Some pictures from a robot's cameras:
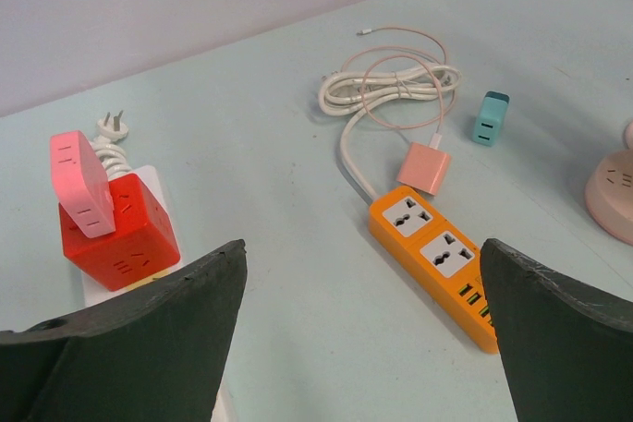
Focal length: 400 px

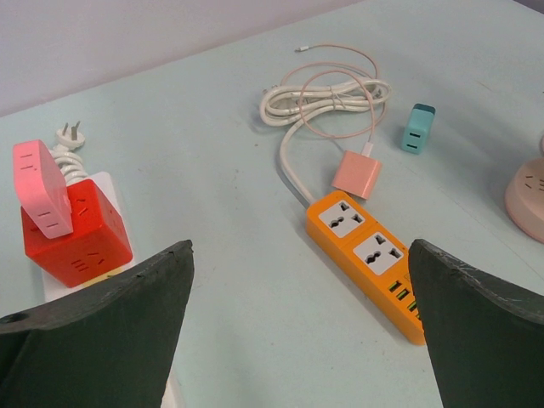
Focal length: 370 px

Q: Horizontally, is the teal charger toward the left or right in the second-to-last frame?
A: right
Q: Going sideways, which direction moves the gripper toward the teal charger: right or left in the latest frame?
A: right
